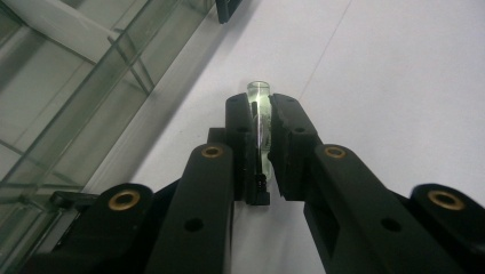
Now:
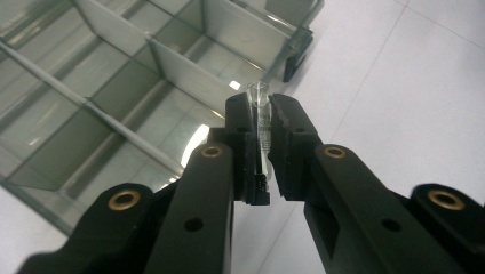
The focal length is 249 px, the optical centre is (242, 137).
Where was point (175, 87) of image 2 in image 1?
[50, 41]
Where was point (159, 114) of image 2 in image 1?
[24, 85]
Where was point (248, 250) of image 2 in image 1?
out of view
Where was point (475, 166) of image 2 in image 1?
out of view
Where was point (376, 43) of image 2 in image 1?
out of view
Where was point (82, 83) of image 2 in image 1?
out of view
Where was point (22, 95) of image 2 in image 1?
out of view
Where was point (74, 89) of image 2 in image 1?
out of view
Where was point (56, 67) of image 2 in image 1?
out of view
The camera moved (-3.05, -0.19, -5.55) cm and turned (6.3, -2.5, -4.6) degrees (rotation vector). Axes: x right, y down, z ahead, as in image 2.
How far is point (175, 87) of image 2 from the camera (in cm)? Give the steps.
Same point in image 1: (50, 41)
Lens distortion: small
Without the rotation = (50, 41) rotated by (-6.3, 2.5, 4.6) degrees = (80, 60)
Disparity in x = 80 − 175 = -95 px
Pixels from centre = 80 − 242 = -162 px
Depth = (focal length × move right − pixels from centre × move ahead) / disparity = (249 × (-3.05) − (-162) × (-5.55)) / (-95) = (-759.45 − 899.1) / (-95) = -1658.55 / (-95) = 17.5 cm
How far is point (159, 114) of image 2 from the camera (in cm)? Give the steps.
Same point in image 1: (24, 85)
Lens distortion: small
Without the rotation = (24, 85) rotated by (-6.3, 2.5, 4.6) degrees = (50, 98)
Disparity in x = 50 − 159 = -109 px
Pixels from centre = 50 − 242 = -192 px
Depth = (focal length × move right − pixels from centre × move ahead) / disparity = (249 × (-3.05) − (-192) × (-5.55)) / (-109) = (-759.45 − 1065.6) / (-109) = -1825.05 / (-109) = 16.7 cm
